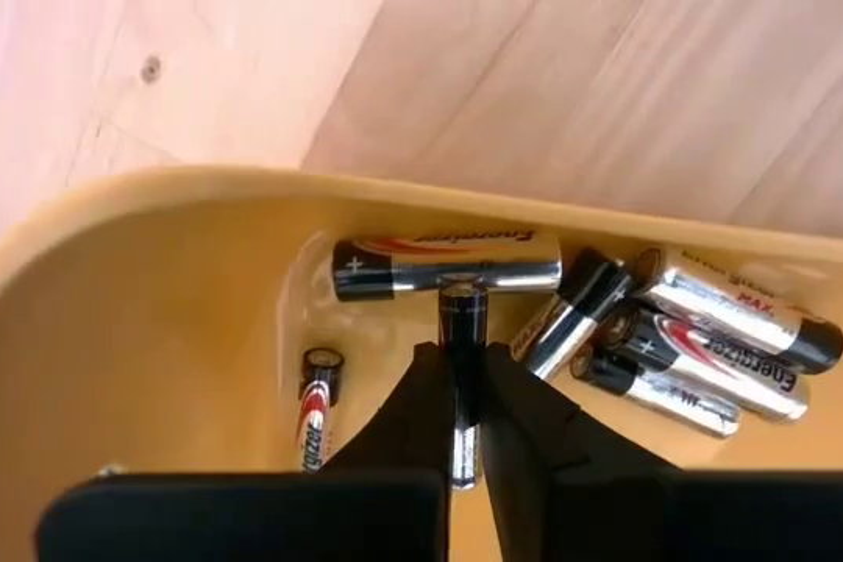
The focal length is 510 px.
**Question:** Do you know how wide the small dark-and-silver battery seen at 697,291 is? Use a full sentence.
**Answer:** The small dark-and-silver battery seen at 697,291 has a width of 1.3 cm.

**Question:** How far away from the viewer does the small dark-and-silver battery seen at 697,291 sit? Use a full sentence.
**Answer:** The image puts the small dark-and-silver battery seen at 697,291 at a depth of 11.0 cm.

**Question:** Work out how long the small dark-and-silver battery seen at 697,291 is. Use a full sentence.
**Answer:** Physically, the small dark-and-silver battery seen at 697,291 is about 5.2 cm in length.

**Question:** For this image, determine the depth of the silver-and-black battery seen at 384,267. Use a full sentence.
**Answer:** The silver-and-black battery seen at 384,267 sits 10.8 cm from the camera.

